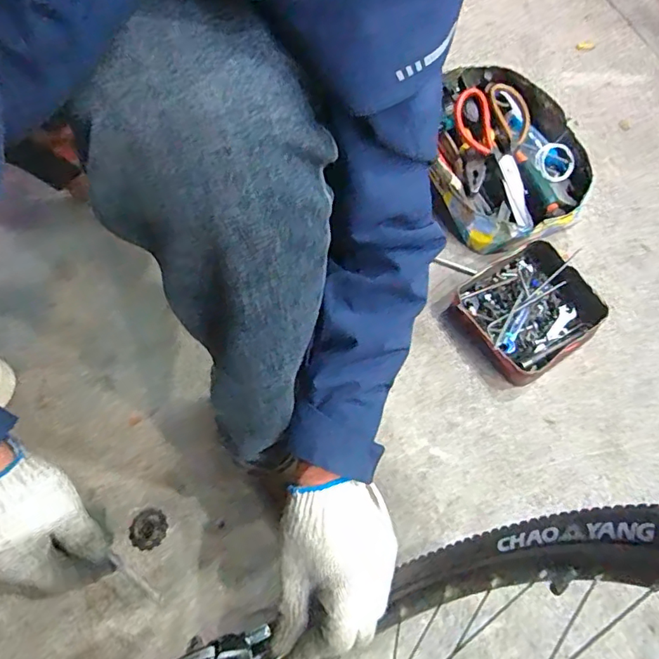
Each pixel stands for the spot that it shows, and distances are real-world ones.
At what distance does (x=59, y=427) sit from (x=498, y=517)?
0.57 m

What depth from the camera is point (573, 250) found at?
0.72 m

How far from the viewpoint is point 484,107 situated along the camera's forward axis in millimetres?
736

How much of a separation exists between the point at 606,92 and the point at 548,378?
1.814 feet

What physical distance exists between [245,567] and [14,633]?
268 mm

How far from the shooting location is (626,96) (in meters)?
0.82

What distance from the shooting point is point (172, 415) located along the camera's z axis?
68.5cm

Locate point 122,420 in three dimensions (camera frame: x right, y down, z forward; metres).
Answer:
(-0.272, 0.120, 0.686)

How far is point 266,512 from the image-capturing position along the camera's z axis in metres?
0.62

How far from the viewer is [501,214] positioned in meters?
0.73

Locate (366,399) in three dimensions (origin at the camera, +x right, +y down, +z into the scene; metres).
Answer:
(0.031, 0.059, 0.414)

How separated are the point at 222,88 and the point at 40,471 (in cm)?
36.2

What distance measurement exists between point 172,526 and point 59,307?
0.37 metres

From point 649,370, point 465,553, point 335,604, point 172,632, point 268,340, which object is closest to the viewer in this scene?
point 268,340

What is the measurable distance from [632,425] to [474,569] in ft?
1.05

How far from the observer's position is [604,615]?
1.772ft

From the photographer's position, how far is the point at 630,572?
32.6 cm

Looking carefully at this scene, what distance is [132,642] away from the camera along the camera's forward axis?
57.8cm

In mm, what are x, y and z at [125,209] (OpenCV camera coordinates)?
(-98, -58, 250)

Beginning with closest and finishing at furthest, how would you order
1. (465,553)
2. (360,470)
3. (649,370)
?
(360,470)
(465,553)
(649,370)

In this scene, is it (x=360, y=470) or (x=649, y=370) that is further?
(x=649, y=370)

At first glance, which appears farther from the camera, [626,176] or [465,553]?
[626,176]
